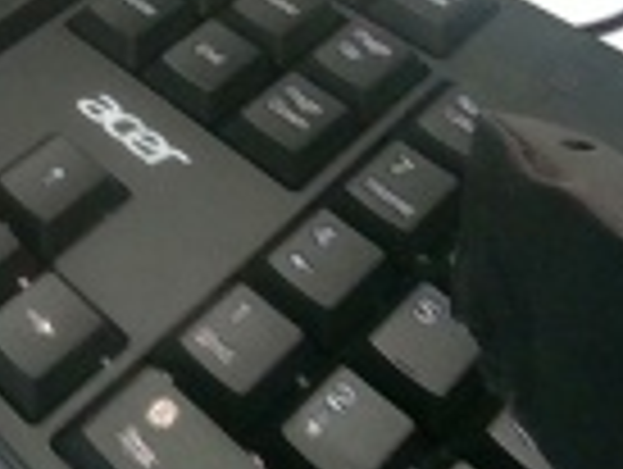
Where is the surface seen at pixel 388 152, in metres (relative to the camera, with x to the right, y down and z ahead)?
(0.012, -0.014, 0.169)

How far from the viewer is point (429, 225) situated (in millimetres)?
163

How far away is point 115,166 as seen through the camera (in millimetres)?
166

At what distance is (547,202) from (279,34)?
0.097 m

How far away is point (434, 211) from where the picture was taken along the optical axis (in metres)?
0.164

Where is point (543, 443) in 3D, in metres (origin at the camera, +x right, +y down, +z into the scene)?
(0.020, 0.018, 0.097)

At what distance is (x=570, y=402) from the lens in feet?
0.302

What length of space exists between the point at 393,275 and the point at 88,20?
0.241 feet

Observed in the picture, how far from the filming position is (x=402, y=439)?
14.1 centimetres

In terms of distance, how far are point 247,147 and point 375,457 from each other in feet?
0.186

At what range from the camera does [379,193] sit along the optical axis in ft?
0.538

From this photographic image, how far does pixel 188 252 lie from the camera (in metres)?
0.158

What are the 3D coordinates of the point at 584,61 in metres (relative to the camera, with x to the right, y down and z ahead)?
(0.047, -0.032, 0.190)

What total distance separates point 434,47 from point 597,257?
0.345ft

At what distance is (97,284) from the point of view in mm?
152

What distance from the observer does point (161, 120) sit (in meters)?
0.172
